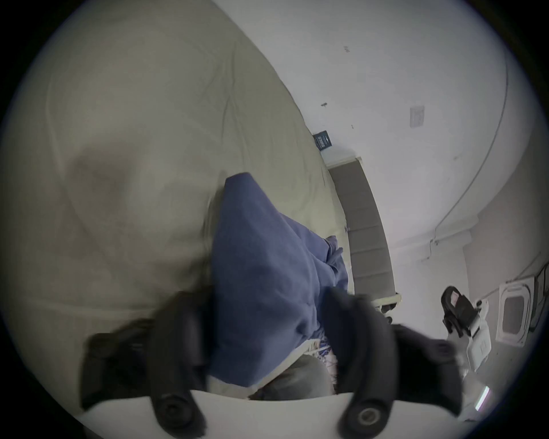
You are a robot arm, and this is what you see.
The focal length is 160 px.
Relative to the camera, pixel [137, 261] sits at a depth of 2.4 inches.
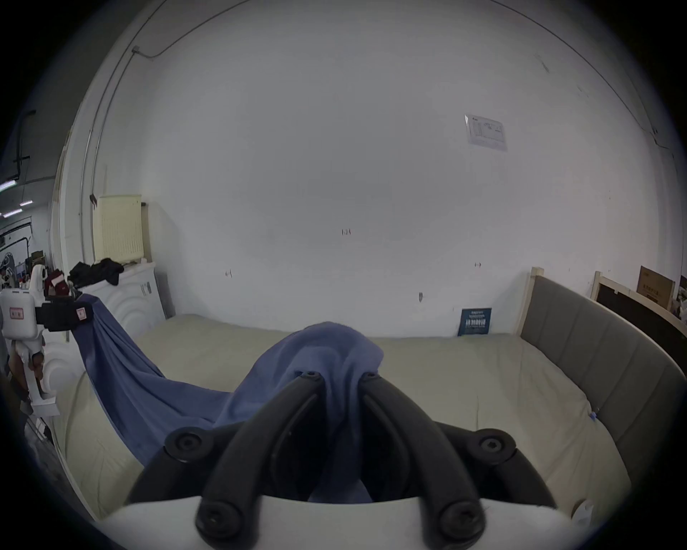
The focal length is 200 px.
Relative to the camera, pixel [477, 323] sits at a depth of 34.2 inches.
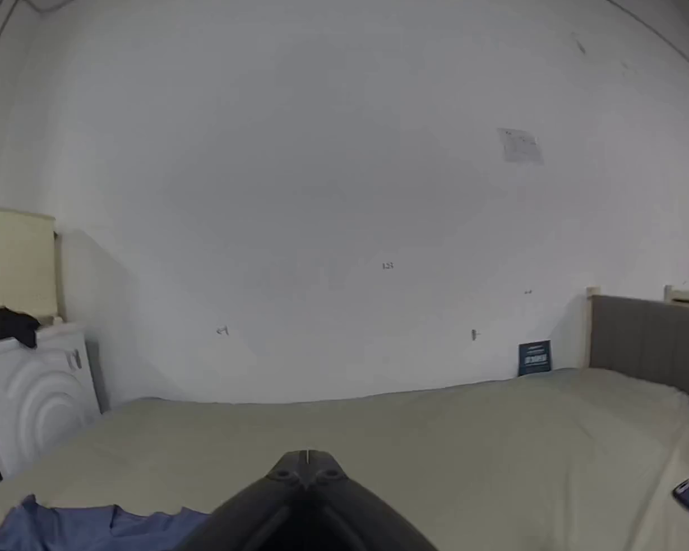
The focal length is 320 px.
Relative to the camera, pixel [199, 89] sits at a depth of 45.5 inches.
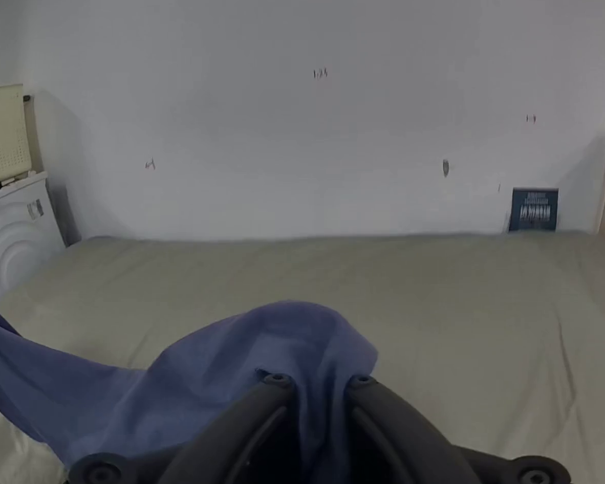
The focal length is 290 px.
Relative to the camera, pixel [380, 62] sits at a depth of 26.2 inches.
